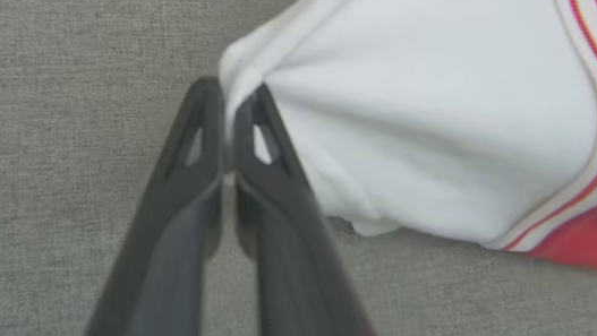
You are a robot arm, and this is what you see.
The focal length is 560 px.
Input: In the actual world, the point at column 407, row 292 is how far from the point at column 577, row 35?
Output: 10.6 centimeters
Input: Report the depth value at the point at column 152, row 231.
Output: 7.1 centimeters
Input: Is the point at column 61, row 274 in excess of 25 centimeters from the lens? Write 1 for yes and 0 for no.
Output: 0
